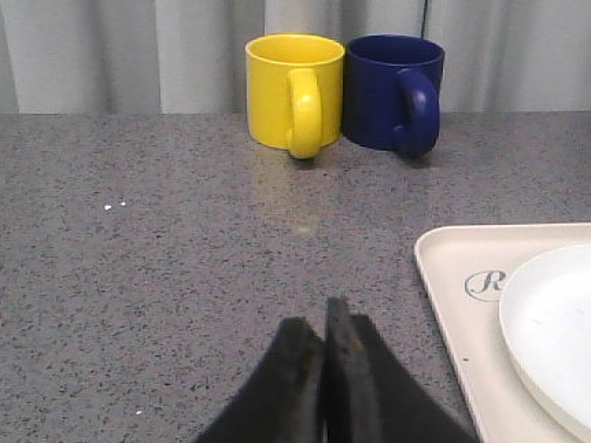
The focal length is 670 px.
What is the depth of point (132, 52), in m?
0.67
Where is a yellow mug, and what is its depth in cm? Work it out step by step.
Pixel: (295, 67)
Edges: (247, 96), (342, 96)
Size in the image = 342 - 247 = 95 px
Physical size: about 8.4 cm
Distance from the camera = focal length * physical size / size in the image = 670 * 8.4 / 95 = 59.2 cm
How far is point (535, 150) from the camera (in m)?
0.61
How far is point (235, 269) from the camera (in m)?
0.44
